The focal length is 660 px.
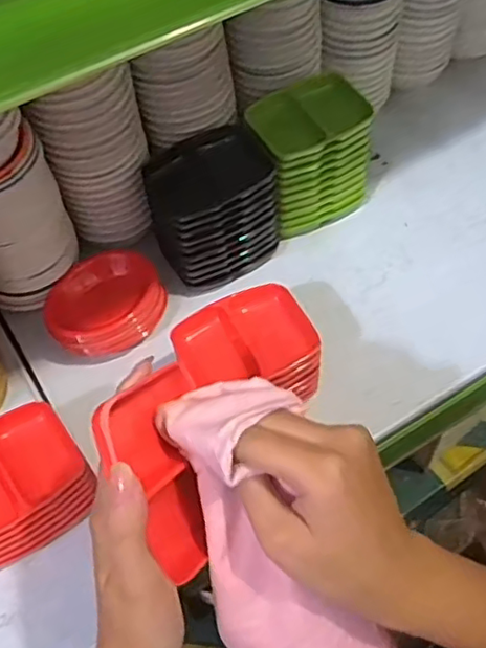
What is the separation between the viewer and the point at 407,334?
565 millimetres

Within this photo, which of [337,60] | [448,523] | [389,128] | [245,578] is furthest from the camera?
[448,523]

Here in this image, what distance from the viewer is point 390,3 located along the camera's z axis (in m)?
0.61

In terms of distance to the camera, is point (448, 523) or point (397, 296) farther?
point (448, 523)

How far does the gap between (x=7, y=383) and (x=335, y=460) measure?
1.162ft

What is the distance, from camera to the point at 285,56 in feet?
1.92

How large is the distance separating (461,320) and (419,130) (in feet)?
0.81

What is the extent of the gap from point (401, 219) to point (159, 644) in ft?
1.54

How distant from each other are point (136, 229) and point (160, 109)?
0.11 m

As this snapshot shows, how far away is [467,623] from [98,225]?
42.9 cm

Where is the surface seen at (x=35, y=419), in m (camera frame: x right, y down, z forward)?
(-0.149, 0.068, 0.469)

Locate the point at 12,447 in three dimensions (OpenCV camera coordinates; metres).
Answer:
(-0.161, 0.086, 0.454)

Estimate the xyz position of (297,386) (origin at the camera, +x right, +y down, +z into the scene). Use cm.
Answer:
(4.1, 4.7, 48.6)

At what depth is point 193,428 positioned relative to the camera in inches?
12.54

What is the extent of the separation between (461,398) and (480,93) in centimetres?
37.8

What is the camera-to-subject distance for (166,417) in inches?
13.26

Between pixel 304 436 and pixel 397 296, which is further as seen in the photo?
pixel 397 296

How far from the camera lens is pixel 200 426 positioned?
316 mm

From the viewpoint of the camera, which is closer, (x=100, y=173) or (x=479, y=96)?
(x=100, y=173)

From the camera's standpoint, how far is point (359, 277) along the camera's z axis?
1.964 ft

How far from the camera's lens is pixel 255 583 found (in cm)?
32.6

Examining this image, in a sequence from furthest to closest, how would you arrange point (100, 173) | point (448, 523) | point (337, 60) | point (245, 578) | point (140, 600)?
point (448, 523) → point (337, 60) → point (100, 173) → point (245, 578) → point (140, 600)

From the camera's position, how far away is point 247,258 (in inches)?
23.40
